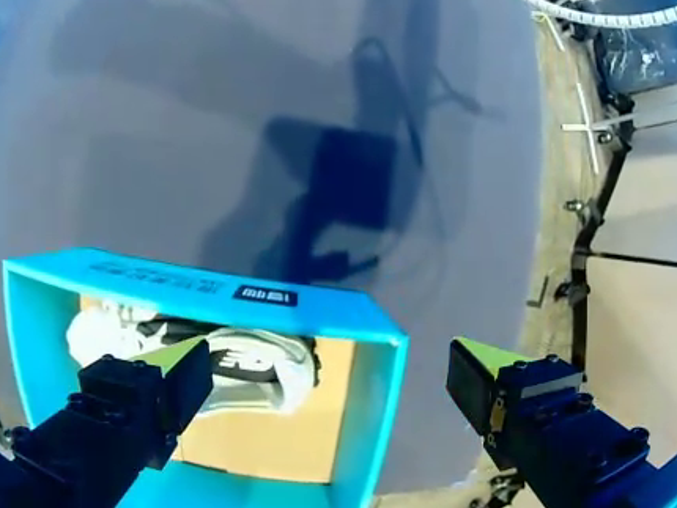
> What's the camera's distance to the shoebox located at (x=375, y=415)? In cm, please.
26.9
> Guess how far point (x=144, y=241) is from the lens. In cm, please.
34.1
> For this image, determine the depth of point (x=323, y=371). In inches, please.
14.9
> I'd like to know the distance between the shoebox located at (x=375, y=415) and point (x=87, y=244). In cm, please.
38.1
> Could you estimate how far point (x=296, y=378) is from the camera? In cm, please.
27.6
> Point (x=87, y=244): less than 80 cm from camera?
Yes
